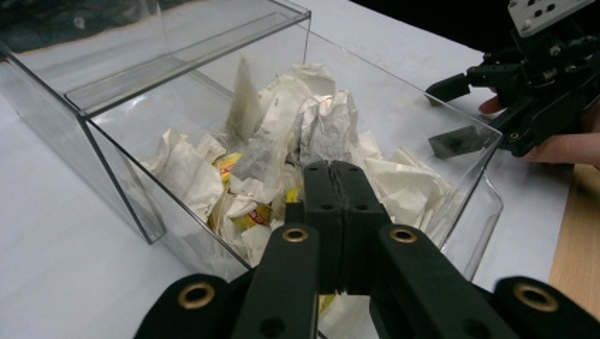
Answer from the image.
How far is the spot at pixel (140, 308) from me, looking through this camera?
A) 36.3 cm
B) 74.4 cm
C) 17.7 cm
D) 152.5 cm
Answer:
C)
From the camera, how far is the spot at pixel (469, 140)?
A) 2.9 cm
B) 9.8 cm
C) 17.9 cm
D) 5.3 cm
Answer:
C)
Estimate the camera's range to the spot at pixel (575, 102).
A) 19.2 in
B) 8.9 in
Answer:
B)
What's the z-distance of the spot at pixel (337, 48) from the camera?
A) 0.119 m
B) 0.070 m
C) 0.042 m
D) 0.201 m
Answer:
D)
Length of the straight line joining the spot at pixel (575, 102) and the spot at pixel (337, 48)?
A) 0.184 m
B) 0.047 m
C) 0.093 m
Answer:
A)
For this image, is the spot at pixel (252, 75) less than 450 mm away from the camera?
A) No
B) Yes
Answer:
B)
